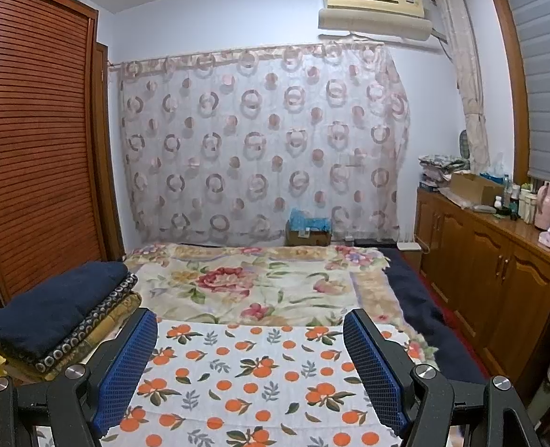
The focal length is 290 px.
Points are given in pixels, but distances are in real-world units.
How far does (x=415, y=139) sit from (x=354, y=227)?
2.690ft

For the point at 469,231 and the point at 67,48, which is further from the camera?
the point at 469,231

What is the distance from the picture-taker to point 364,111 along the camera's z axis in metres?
1.914

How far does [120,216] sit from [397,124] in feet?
7.415

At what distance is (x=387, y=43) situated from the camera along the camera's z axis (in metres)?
1.758

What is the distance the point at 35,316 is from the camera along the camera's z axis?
338 millimetres

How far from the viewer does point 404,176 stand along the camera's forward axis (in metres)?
2.031

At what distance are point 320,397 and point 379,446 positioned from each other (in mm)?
112

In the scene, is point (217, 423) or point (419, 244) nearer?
point (217, 423)

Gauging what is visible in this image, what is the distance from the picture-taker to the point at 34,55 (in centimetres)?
69.0

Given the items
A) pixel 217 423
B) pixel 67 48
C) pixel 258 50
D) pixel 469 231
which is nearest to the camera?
pixel 217 423

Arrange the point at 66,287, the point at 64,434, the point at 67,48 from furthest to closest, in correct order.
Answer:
the point at 67,48 > the point at 66,287 > the point at 64,434

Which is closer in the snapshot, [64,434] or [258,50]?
[64,434]

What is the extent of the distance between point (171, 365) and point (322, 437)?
10.11 inches

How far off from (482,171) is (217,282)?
182.9 centimetres

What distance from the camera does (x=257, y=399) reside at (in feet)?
1.127

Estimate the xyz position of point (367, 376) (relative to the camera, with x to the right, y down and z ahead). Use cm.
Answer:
(3.4, 5.3, 8.9)

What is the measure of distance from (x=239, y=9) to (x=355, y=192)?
1637 mm

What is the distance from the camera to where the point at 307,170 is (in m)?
2.062

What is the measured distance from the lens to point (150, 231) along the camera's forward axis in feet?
7.392

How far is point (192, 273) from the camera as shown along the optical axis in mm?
1261

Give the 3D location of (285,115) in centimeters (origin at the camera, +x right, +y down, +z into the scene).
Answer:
(8.0, -76.2, 196.6)

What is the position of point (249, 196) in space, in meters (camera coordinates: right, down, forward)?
(-0.187, -0.199, 2.136)
